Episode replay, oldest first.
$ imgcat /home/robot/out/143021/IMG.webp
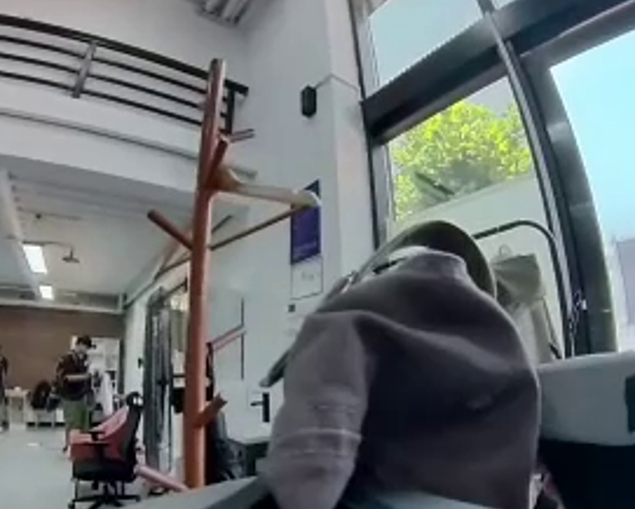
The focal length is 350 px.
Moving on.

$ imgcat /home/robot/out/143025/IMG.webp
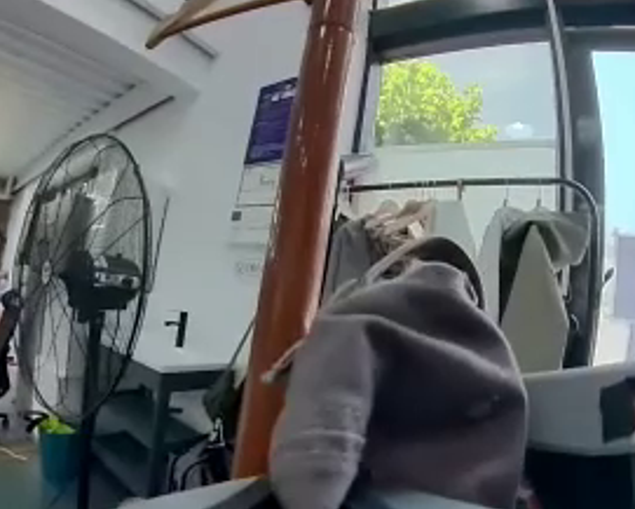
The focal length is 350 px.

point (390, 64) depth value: 1.87 m
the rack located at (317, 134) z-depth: 0.19 m
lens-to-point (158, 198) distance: 2.08 m
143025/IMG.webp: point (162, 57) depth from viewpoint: 1.94 m
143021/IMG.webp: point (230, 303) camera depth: 2.55 m
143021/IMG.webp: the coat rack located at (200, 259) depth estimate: 0.55 m
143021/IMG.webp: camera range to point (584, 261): 1.17 m
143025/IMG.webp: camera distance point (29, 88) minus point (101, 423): 1.01 m
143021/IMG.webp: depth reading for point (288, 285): 2.10 m
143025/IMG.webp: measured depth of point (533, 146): 1.36 m
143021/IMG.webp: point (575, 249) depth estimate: 1.19 m
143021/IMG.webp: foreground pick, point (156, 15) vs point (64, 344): point (156, 15)
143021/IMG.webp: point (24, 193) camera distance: 2.63 m
